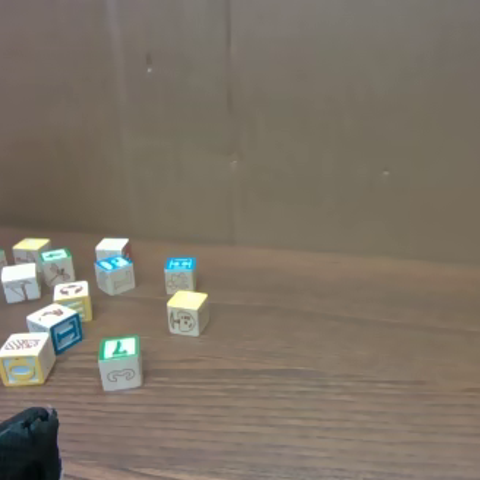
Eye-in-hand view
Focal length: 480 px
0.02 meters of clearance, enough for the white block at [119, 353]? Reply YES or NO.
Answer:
NO
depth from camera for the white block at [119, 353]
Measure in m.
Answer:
It's 0.369 meters away.
